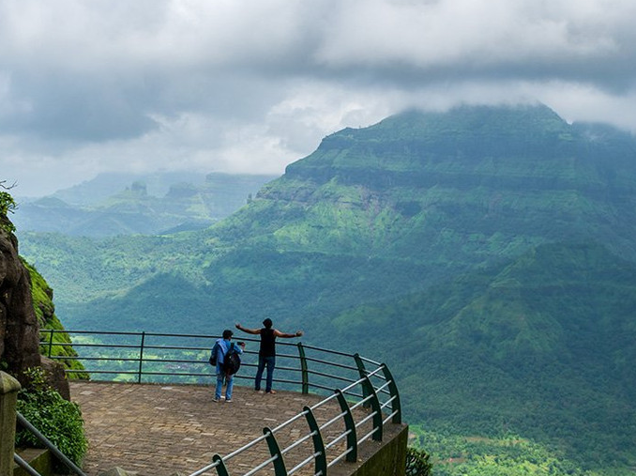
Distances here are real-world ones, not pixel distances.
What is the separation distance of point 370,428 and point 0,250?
642 centimetres

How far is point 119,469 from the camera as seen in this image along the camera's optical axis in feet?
23.1

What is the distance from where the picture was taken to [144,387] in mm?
19109

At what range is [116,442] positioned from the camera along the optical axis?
14.1 meters

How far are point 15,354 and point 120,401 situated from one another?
5.12 metres

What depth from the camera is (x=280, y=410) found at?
17.1 metres

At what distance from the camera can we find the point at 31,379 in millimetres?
12602

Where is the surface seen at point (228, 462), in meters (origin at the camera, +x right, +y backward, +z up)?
(-1.26, -13.22, -3.17)

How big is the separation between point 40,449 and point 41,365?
1541mm

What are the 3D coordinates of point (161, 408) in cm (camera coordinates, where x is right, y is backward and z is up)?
(-279, -1683, -306)

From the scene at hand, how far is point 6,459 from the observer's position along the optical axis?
5835mm

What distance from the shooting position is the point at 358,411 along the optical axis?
57.6 feet

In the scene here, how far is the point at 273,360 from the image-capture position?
18.4m

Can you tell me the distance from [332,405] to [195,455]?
480cm

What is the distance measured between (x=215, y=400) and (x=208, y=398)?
0.25 meters

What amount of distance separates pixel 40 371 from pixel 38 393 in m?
0.35

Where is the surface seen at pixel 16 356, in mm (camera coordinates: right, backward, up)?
(-3981, -12558, -1565)

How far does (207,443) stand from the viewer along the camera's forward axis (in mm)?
14164
